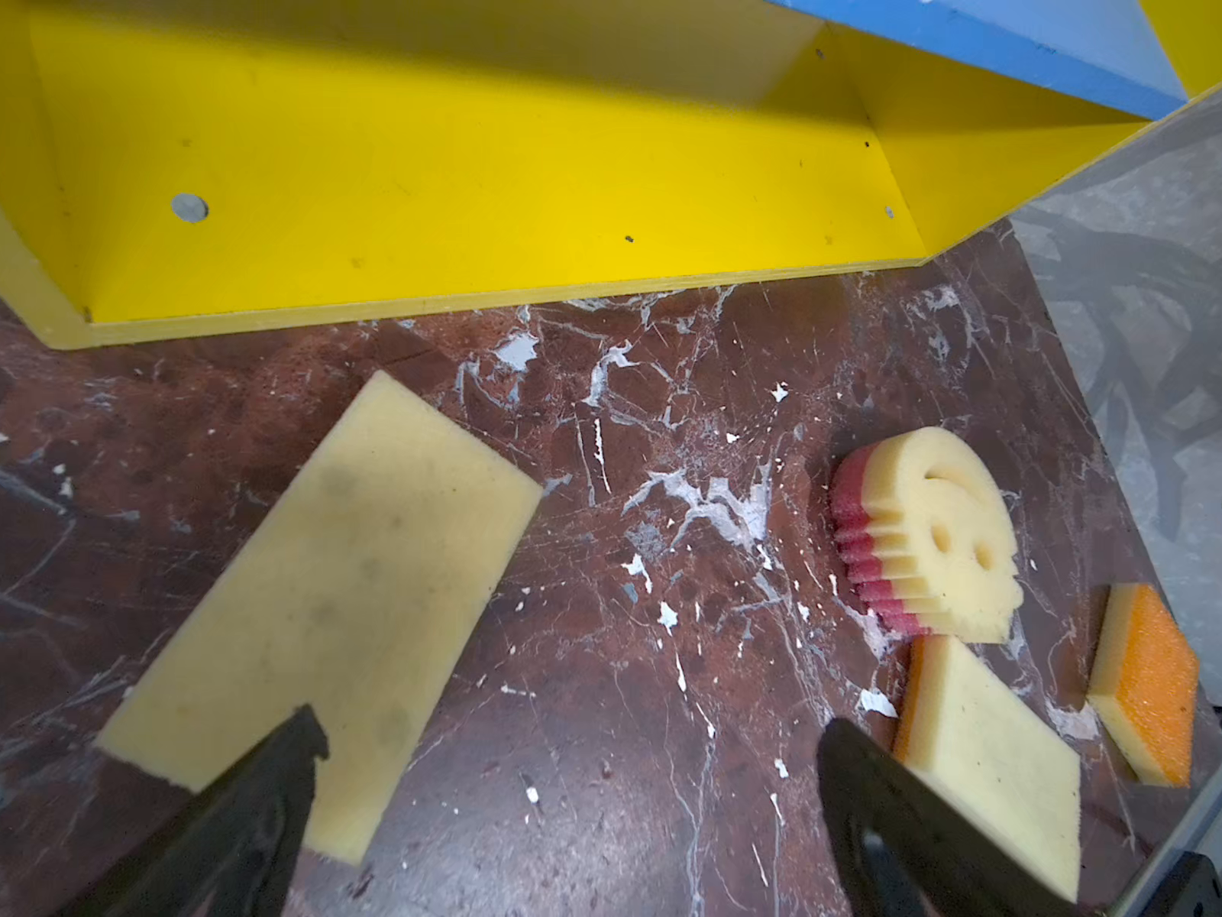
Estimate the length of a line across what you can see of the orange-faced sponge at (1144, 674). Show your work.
Real span ~ 12.6 cm
Endpoints: (1136, 771), (1152, 587)
Span in the image = sqrt((1152 - 1136)**2 + (771 - 587)**2) = 185 px
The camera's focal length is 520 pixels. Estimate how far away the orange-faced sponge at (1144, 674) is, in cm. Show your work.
Depth = focal length * real span / span in the image = 520 * 12.6 / 185 = 35.4 cm
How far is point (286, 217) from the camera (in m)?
0.181
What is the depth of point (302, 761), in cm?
9.1
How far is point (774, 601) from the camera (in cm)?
25.1
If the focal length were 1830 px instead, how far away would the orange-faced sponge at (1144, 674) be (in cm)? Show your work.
Depth = focal length * real span / span in the image = 1830 * 12.6 / 185 = 124.6 cm
